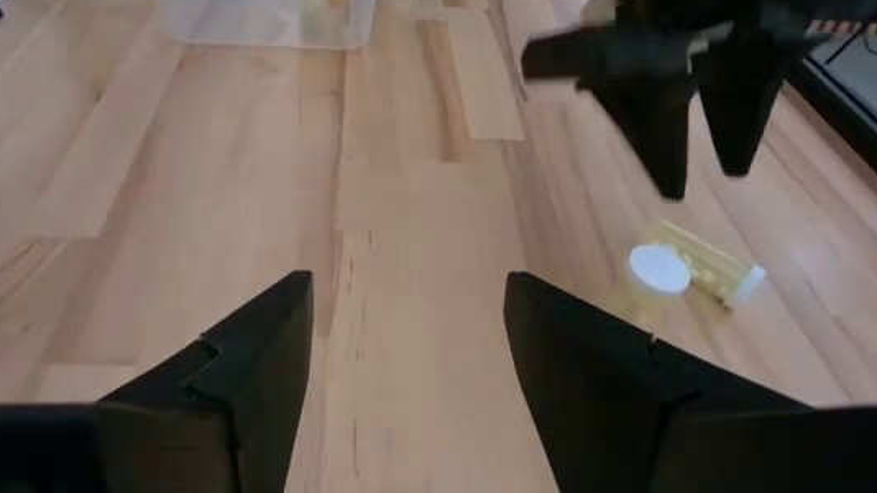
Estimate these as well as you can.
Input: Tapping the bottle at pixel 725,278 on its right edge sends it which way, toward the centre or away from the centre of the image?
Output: Toward the centre.
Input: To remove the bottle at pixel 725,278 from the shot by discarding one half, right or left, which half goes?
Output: Right.
